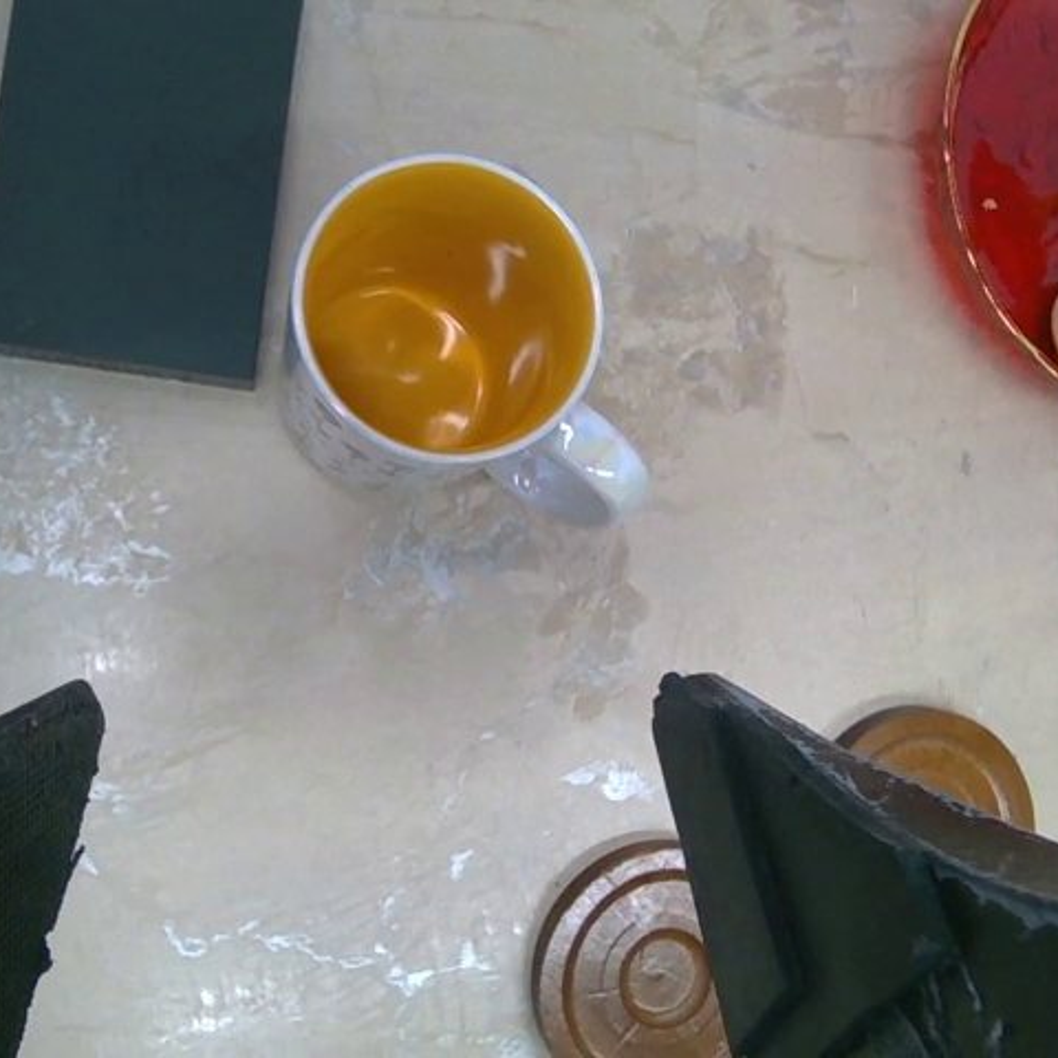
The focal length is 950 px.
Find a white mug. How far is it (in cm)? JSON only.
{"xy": [446, 307], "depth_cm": 36.5}
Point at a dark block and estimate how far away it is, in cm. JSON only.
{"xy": [146, 82], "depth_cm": 33.9}
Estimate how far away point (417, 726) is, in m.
0.375
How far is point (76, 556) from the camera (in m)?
0.351
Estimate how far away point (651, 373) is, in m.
0.400
